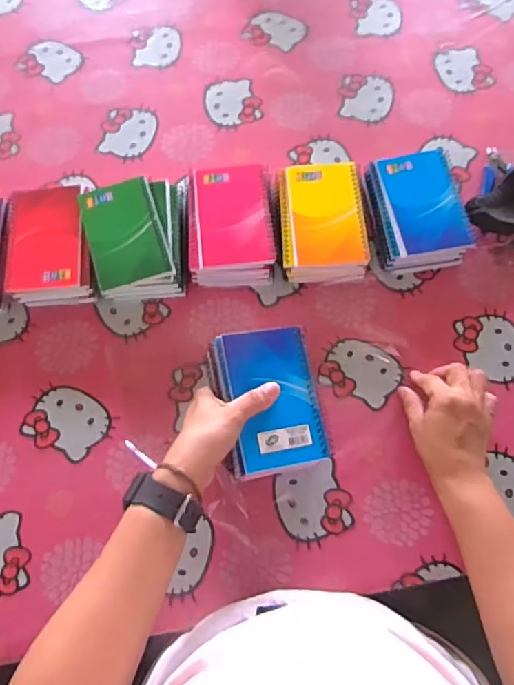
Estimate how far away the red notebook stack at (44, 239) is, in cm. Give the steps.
Edge pixels: (49, 188), (49, 305)
Actual span ≈ 13.6 cm
Span in pixels = 305 - 188 = 117 px
Focal length ≈ 530 px
Depth = focal length · actual span / span in pixels = 530 · 13.6 / 117 = 61.6 cm
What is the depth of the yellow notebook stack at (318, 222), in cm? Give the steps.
Edge pixels: (324, 164), (324, 282)
Actual span ≈ 13.8 cm
Span in pixels = 282 - 164 = 118 px
Depth = focal length · actual span / span in pixels = 530 · 13.8 / 118 = 62.0 cm
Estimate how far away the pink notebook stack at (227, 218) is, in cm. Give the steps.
Edge pixels: (232, 166), (232, 287)
Actual span ≈ 14.1 cm
Span in pixels = 287 - 166 = 121 px
Depth = focal length · actual span / span in pixels = 530 · 14.1 / 121 = 61.8 cm
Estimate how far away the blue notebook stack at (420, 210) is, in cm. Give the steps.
Edge pixels: (407, 154), (430, 269)
Actual span ≈ 13.8 cm
Span in pixels = √((430 - 407)² + (269 - 154)²) = 117 px
Depth = focal length · actual span / span in pixels = 530 · 13.8 / 117 = 62.5 cm
